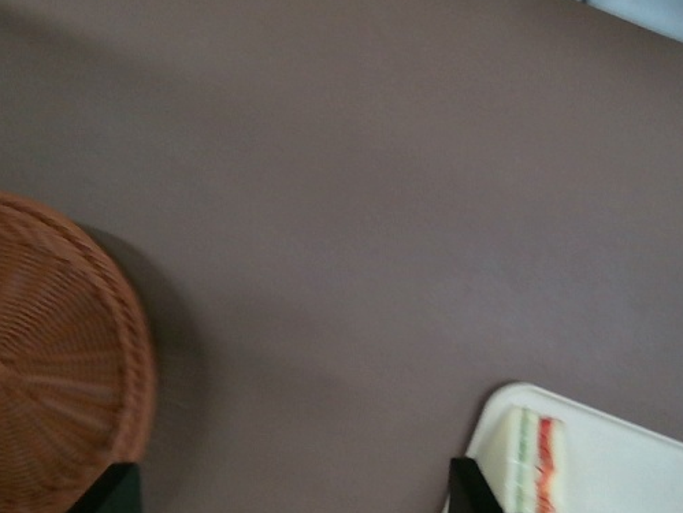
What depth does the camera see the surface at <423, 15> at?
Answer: approximately 47.2cm
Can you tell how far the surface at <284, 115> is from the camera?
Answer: approximately 47.0cm
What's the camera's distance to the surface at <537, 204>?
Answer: approximately 45.9cm
